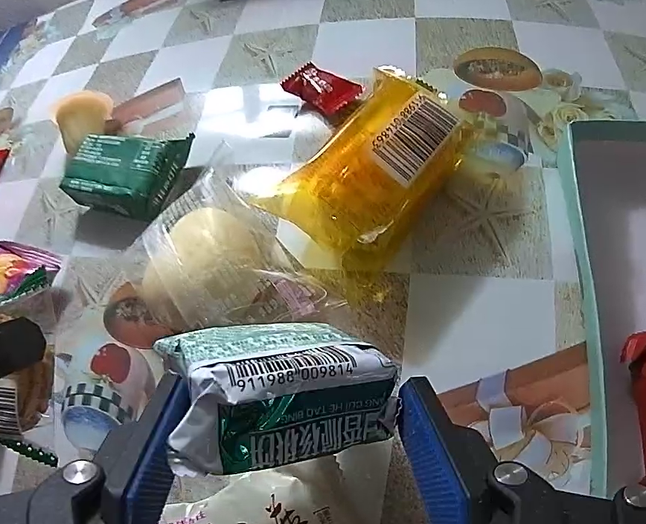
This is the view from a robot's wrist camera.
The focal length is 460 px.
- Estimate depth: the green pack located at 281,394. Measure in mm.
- about 103 mm
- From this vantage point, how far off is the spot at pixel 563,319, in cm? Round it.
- about 18 cm
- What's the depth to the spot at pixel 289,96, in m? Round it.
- about 0.26 m
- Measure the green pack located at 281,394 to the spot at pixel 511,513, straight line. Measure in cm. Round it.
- about 6 cm
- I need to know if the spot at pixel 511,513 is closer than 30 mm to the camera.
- no
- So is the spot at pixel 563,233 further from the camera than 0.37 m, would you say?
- no
